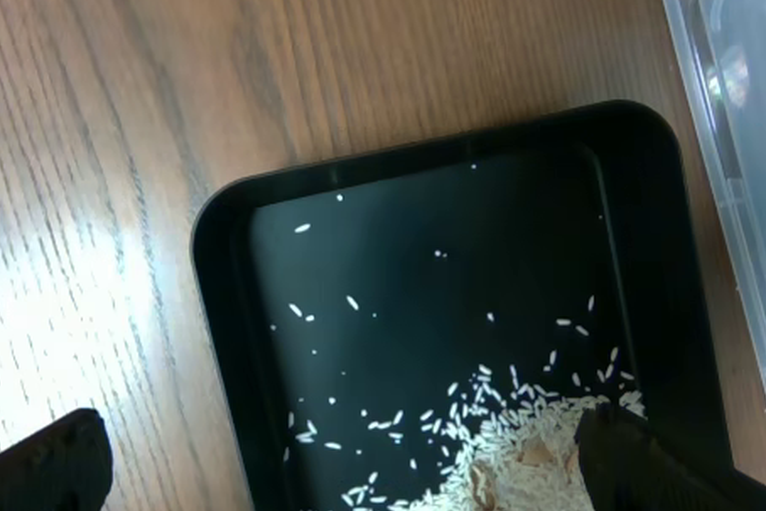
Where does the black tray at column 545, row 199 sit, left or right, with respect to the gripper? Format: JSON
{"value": "right"}
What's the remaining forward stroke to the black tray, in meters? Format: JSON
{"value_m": 0.158}
